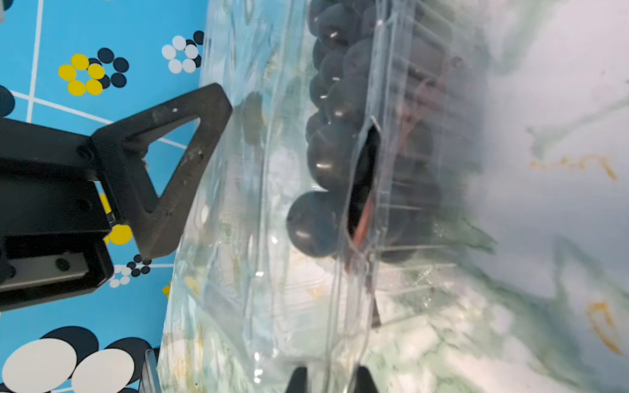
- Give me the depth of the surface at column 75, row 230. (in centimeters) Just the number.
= 15.6
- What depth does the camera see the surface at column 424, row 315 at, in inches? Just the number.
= 5.5
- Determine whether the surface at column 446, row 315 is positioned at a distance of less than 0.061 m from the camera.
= No.
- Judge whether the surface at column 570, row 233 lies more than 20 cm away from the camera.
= No.
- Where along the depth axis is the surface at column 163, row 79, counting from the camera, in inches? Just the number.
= 18.8
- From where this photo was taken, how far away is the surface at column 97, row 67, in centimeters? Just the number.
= 43.7
